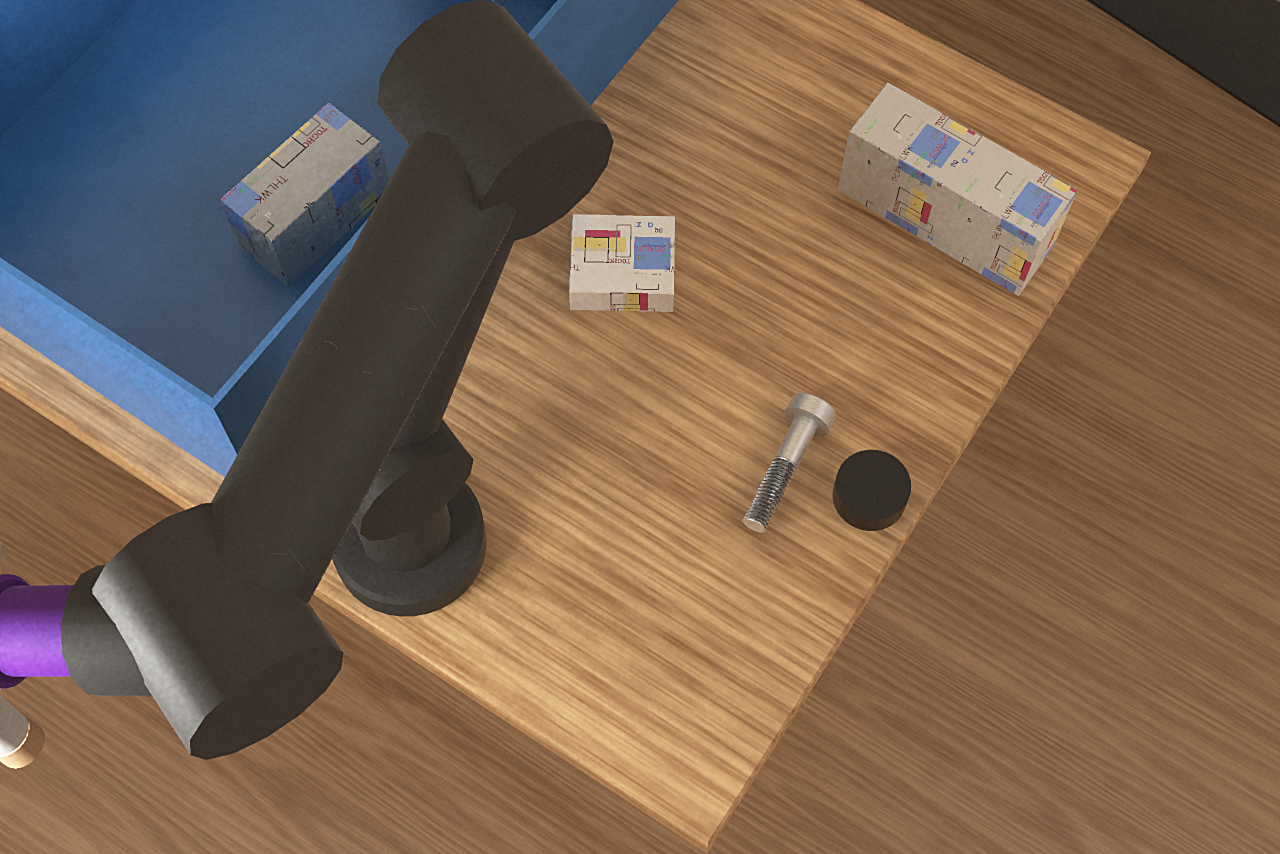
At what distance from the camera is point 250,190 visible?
4.560 feet

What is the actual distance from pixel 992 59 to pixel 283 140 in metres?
1.331

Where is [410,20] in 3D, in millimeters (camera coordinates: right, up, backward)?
(-202, 358, -1549)

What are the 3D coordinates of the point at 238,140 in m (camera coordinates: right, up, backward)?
(-0.341, 0.244, -1.497)

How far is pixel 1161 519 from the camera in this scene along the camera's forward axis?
87.56 inches

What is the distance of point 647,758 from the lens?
1.280 meters

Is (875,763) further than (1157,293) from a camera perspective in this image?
No

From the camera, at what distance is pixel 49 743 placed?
82.65 inches

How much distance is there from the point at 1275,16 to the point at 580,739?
1.782m

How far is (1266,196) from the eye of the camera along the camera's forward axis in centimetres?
242.3

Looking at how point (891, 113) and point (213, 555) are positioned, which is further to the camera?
point (891, 113)

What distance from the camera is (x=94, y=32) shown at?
1530mm

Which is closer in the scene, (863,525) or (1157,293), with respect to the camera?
(863,525)

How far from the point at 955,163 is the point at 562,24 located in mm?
327

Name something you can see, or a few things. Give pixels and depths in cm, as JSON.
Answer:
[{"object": "bolt", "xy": [789, 455], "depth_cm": 134.9}, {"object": "cylinder", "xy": [871, 490], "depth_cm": 134.1}]

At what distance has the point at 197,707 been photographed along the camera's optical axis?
847 mm

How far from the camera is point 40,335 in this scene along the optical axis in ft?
4.458

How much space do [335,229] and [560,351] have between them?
21.2 cm
